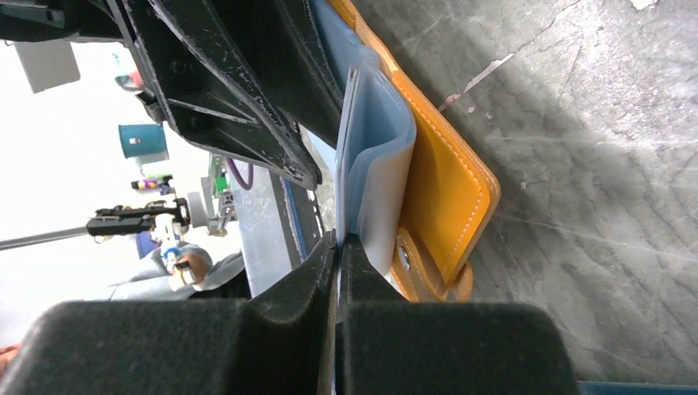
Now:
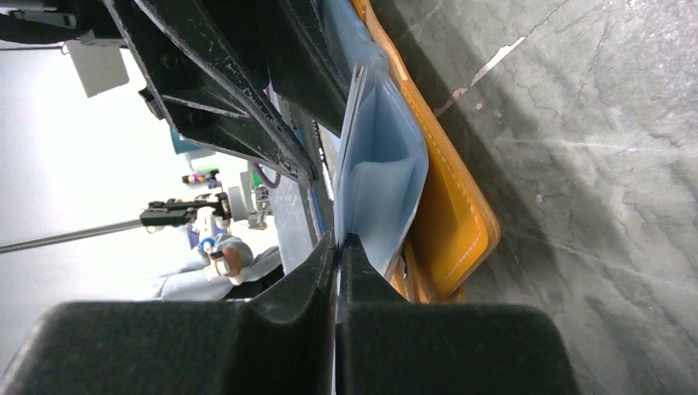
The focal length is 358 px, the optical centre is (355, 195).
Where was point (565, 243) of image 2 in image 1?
[545, 221]
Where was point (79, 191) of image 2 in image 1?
[8, 196]
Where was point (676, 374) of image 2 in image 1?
[630, 314]
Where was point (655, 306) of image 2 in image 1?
[616, 264]
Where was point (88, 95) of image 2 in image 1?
[34, 90]
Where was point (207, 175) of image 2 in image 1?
[159, 181]
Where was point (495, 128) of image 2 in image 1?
[485, 128]
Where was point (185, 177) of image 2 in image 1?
[135, 182]
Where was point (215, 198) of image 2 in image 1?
[173, 204]
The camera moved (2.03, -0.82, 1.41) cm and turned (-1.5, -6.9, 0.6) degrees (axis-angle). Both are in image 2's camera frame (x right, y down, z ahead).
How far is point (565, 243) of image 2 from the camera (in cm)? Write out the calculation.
In image 1: (545, 221)
Lens distortion: small
Corrected for the turn = (545, 221) rotated by (1.5, 6.9, -0.6) degrees = (604, 211)
Shift in x = 604 - 565 = 39 px
Pixels from centre = 604 - 355 = 249 px
Depth = (focal length * move right - pixels from centre * move ahead) / shift = (358 * 2.03 - 249 * 1.41) / 39 = (726.74 - 351.09) / 39 = 375.65 / 39 = 9.6 cm
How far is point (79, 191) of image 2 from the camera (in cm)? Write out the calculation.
In image 1: (8, 196)
Lens distortion: small
Corrected for the turn = (8, 196) rotated by (1.5, 6.9, -0.6) degrees = (83, 190)
Shift in x = 83 - 79 = 4 px, too small to triangulate
Depth by eye ~ 250.1 cm
